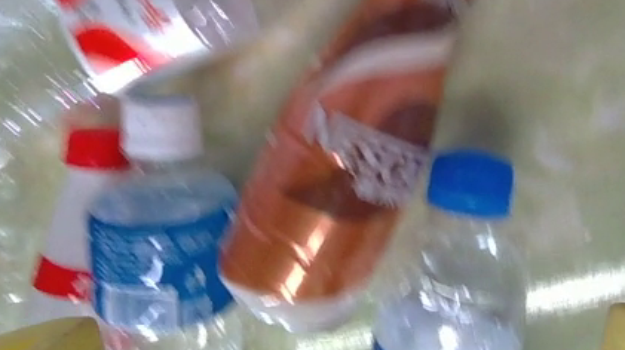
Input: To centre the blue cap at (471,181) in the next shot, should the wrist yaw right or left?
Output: right
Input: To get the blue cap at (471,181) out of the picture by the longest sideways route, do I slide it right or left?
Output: left
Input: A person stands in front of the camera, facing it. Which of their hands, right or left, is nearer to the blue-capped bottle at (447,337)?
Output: left
